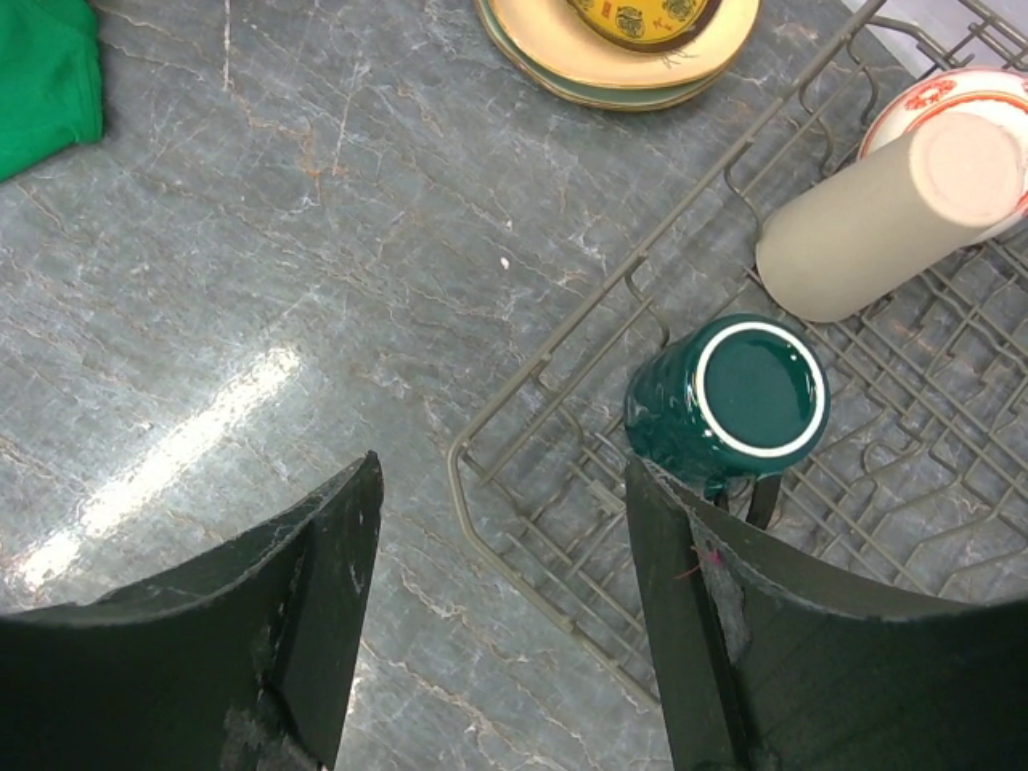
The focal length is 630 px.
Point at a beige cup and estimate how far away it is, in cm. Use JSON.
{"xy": [922, 196], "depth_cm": 29.8}
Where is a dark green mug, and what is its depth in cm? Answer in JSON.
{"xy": [726, 405], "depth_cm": 30.7}
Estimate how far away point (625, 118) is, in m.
0.436
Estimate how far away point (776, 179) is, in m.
0.445
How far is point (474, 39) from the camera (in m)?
0.431
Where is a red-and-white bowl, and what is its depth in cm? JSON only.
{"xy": [987, 92], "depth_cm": 36.8}
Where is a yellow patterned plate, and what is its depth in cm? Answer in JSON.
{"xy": [636, 100], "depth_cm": 41.0}
